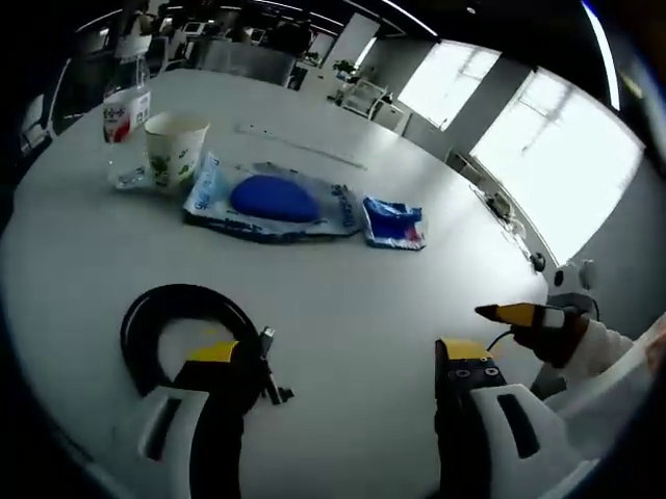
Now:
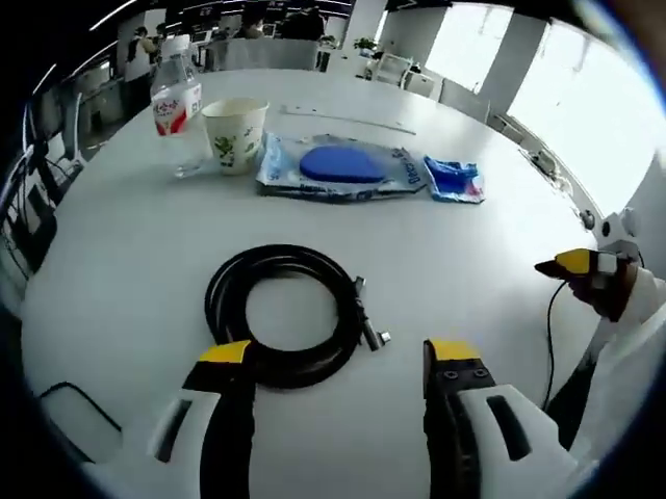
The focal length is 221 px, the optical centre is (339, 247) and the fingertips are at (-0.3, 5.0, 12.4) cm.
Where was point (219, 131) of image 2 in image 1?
[155, 149]
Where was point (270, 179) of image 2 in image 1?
[197, 208]
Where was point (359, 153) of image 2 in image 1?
[297, 187]
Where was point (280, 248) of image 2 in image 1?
[187, 289]
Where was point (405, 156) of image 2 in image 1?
[345, 195]
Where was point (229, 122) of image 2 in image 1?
[165, 141]
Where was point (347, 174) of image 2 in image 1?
[278, 210]
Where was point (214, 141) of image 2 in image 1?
[151, 159]
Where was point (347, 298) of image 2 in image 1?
[249, 351]
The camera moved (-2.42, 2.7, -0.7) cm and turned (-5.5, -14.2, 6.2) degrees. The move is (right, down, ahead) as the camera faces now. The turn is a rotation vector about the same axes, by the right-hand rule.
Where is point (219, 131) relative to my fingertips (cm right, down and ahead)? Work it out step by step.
Match in image 1: (155, 149)
Lens distortion: too large to triangulate
Depth by eye ~ 17.5 cm
Right of the camera ~ -12.1 cm
Down from the camera ~ -11.7 cm
Offset = (right, down, depth) - fingertips = (-12.1, -11.7, 17.5) - (-0.3, 5.0, 12.4) = (-11.8, -16.7, 5.1) cm
Is that point where the fingertips would close? no
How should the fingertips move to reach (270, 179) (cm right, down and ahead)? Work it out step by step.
Match in image 1: (197, 208)
Lens distortion: too large to triangulate
Depth by eye ~ 21.7 cm
Right of the camera ~ -7.3 cm
Down from the camera ~ -7.2 cm
Offset = (right, down, depth) - fingertips = (-7.3, -7.2, 21.7) - (-0.3, 5.0, 12.4) = (-7.0, -12.2, 9.3) cm
Is that point where the fingertips would close? no
